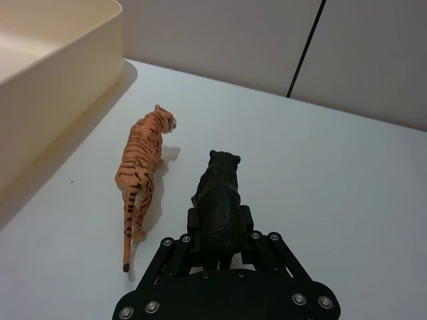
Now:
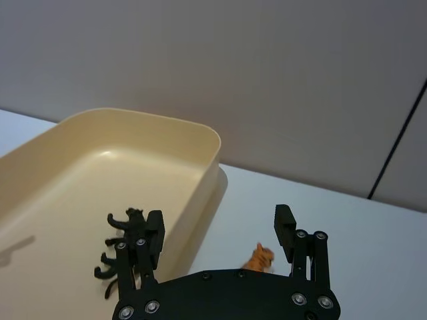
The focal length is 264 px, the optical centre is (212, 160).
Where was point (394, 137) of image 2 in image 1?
[312, 17]
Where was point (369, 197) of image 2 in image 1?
[287, 96]
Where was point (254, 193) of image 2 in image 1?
[167, 86]
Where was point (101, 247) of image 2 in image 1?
out of view
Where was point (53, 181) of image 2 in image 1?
out of view
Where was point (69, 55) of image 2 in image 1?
out of view
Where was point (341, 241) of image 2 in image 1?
[255, 129]
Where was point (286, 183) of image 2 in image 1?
[204, 80]
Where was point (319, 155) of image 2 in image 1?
[239, 45]
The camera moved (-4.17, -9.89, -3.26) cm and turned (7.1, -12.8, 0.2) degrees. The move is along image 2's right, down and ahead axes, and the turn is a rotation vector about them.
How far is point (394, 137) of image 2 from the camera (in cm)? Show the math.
In image 1: (312, 17)
Lens distortion: small
Without the rotation = (312, 17) rotated by (-7.1, 12.8, -0.2) degrees = (378, 43)
Disparity in y = 43 - 137 = -94 px
Pixels from centre = 43 - 160 = -117 px
Depth = (focal length * move down - pixels from centre * move ahead) / disparity = (264 * (-9.89) - (-117) * (-3.26)) / (-94) = (-2610.96 - 381.42) / (-94) = -2992.38 / (-94) = 31.8 cm
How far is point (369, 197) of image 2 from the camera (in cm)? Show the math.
In image 1: (287, 96)
Lens distortion: small
Without the rotation = (287, 96) rotated by (-7.1, 12.8, -0.2) degrees = (353, 125)
Disparity in y = 125 - 197 = -72 px
Pixels from centre = 125 - 160 = -35 px
Depth = (focal length * move down - pixels from centre * move ahead) / disparity = (264 * (-9.89) - (-35) * (-3.26)) / (-72) = (-2610.96 - 114.1) / (-72) = -2725.06 / (-72) = 37.8 cm
